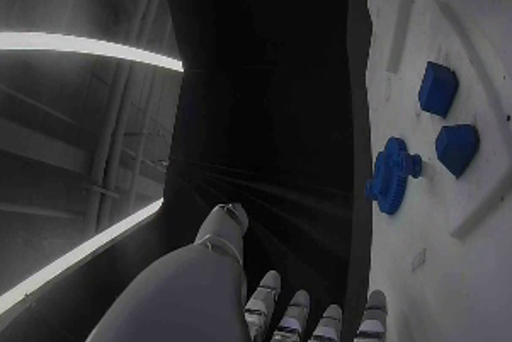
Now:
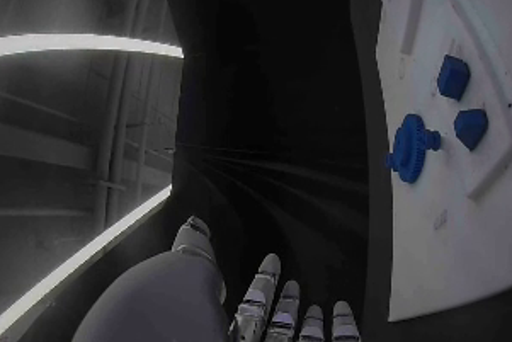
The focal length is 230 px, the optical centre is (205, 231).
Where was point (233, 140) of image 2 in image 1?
[226, 159]
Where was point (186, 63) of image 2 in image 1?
[185, 78]
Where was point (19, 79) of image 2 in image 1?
[21, 75]
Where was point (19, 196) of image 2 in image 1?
[12, 192]
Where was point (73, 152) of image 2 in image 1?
[69, 154]
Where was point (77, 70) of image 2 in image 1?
[79, 73]
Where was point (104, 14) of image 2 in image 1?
[110, 20]
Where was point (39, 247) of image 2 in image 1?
[29, 245]
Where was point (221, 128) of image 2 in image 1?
[215, 146]
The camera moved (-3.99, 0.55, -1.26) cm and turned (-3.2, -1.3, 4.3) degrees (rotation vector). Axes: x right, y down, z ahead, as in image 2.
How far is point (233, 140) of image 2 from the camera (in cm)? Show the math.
In image 1: (226, 159)
Lens distortion: too large to triangulate
Depth ≈ 128.7 cm
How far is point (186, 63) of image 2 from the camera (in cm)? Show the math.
In image 1: (185, 78)
Lens distortion: too large to triangulate
Depth ≈ 154.1 cm
